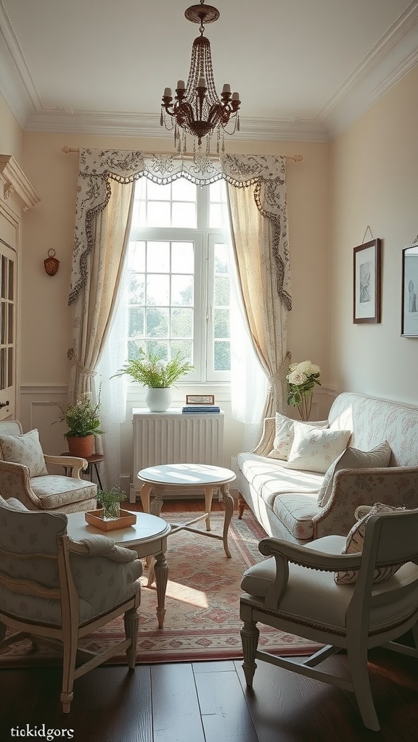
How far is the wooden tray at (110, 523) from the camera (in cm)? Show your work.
Opposite edges: (85, 520), (136, 521)
Actual size ≈ 25.4 cm
Size in the image = sqrt((136 - 85)^2 + (521 - 520)^2) = 51 px
Focal length ≈ 660 px
Depth = focal length * actual size / size in the image = 660 * 25.4 / 51 = 328.7 cm
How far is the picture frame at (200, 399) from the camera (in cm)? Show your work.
Opposite edges: (185, 400), (214, 400)
Actual size ≈ 25.9 cm
Size in the image = 214 - 185 = 29 px
Depth = focal length * actual size / size in the image = 660 * 25.9 / 29 = 589.4 cm
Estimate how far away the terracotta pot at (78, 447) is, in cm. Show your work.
Opposite edges: (67, 444), (94, 444)
Actual size ≈ 21.8 cm
Size in the image = 94 - 67 = 27 px
Depth = focal length * actual size / size in the image = 660 * 21.8 / 27 = 532.9 cm
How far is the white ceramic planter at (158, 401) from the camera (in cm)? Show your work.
Opposite edges: (145, 400), (171, 400)
Actual size ≈ 22.4 cm
Size in the image = 171 - 145 = 26 px
Depth = focal length * actual size / size in the image = 660 * 22.4 / 26 = 568.6 cm
